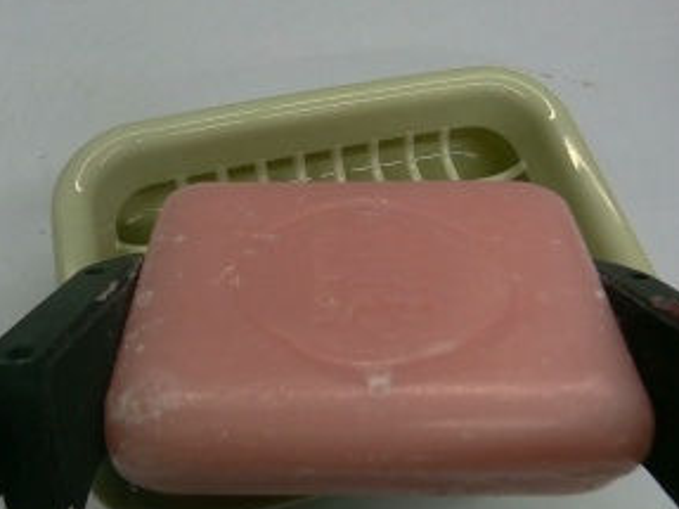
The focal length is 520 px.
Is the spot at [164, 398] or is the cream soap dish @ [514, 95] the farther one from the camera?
cream soap dish @ [514, 95]
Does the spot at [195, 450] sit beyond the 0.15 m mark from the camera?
No
